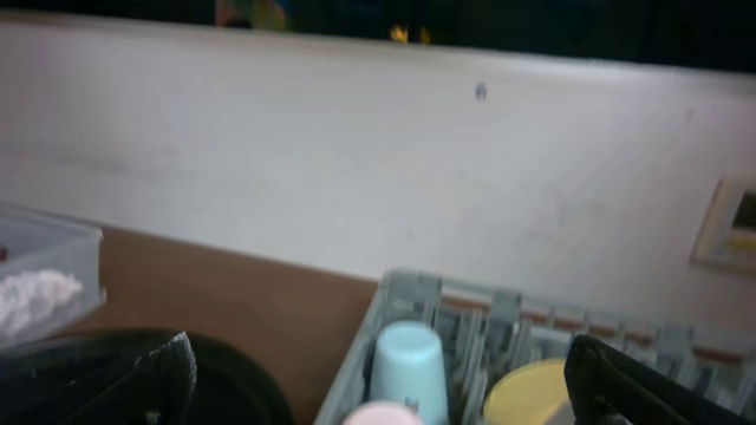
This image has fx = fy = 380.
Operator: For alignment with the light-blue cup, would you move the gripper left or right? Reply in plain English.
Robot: Hmm, right.
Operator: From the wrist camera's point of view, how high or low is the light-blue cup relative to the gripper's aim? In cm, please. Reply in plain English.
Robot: Offset is 18.5 centimetres down.
